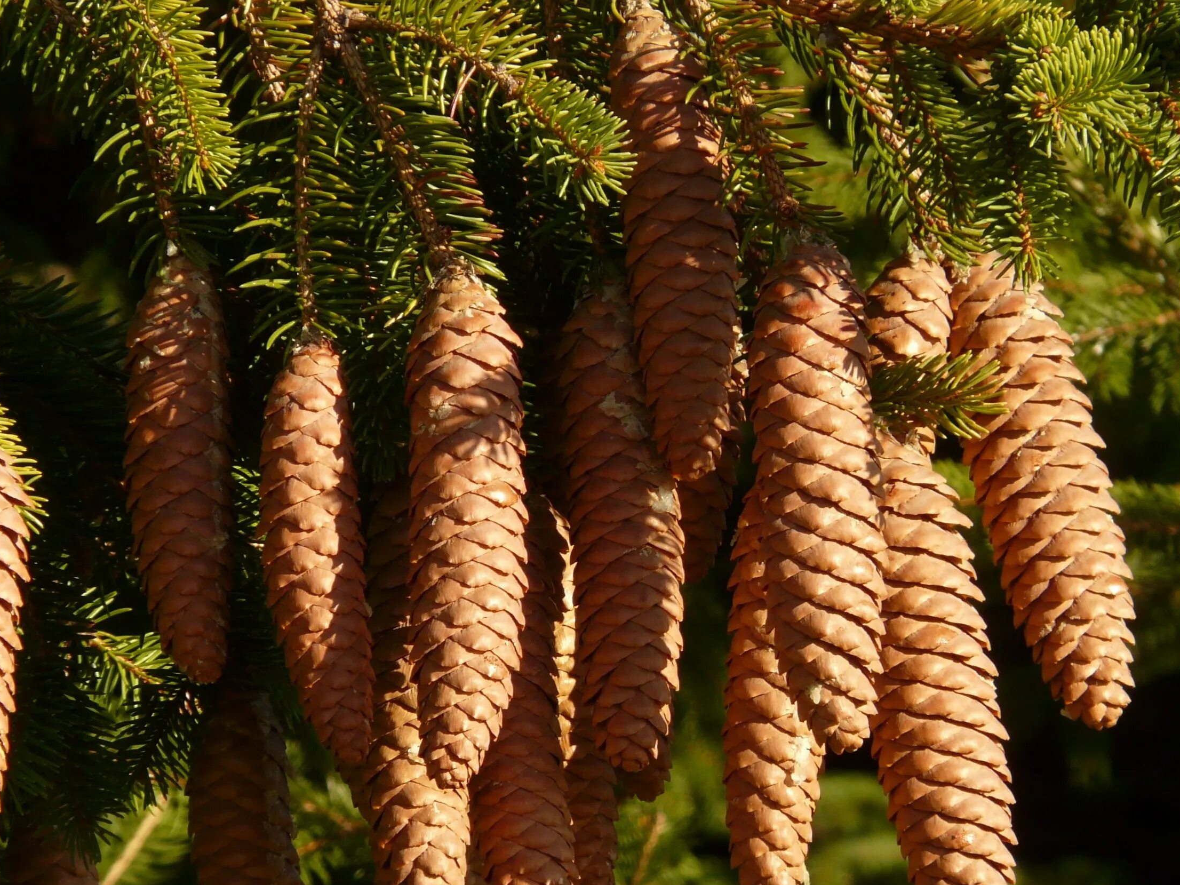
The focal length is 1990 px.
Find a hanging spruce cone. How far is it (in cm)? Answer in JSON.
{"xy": [466, 522], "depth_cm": 48.0}
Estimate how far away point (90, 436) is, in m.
0.593
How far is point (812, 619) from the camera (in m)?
0.465
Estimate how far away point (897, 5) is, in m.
0.511
